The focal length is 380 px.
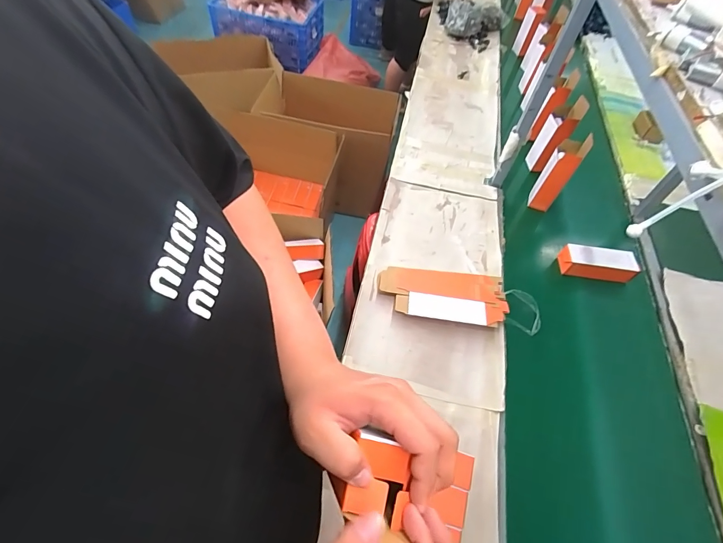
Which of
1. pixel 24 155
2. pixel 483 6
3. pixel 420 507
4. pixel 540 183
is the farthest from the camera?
pixel 483 6

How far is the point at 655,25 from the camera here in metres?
0.578

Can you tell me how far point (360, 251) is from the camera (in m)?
1.466

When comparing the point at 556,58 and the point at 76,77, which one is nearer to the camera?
the point at 76,77

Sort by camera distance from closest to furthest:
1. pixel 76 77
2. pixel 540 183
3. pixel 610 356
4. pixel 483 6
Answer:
pixel 76 77, pixel 610 356, pixel 540 183, pixel 483 6

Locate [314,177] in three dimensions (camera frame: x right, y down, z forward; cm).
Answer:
(-26.0, -51.6, 208.6)

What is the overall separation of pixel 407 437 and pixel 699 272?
1.291 meters

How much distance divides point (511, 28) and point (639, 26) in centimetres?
136.5

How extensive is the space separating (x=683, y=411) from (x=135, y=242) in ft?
3.536

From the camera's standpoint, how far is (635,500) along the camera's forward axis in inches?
29.05

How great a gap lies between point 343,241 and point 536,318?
4.426ft

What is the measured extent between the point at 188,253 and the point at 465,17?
6.388 feet

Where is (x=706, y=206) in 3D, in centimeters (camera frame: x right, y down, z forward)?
(35.5, -6.7, 39.2)

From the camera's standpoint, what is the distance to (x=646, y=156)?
1.324 meters

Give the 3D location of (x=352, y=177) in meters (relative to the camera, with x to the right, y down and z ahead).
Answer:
(-0.047, -0.475, 1.934)

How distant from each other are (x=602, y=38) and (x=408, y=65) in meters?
1.125

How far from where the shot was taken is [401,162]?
1.261 m

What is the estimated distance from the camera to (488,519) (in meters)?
0.685

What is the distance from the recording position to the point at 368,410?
28.1cm

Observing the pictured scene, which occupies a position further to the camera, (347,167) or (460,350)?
(347,167)

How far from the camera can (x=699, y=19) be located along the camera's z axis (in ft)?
1.725

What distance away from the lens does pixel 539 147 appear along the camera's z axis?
3.967 ft
